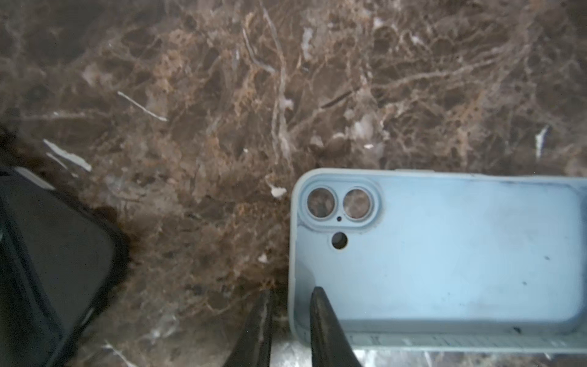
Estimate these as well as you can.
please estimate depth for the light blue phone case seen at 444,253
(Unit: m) Maybe 0.099 m.
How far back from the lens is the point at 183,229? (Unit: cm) 10.0 cm from the camera.
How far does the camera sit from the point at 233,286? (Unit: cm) Roughly 9.9 cm from the viewpoint.
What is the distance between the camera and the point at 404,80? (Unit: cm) 10.4 cm or so.
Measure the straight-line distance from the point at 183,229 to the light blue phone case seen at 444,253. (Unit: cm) Straight line: 12.6 cm.
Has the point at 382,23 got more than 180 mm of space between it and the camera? no
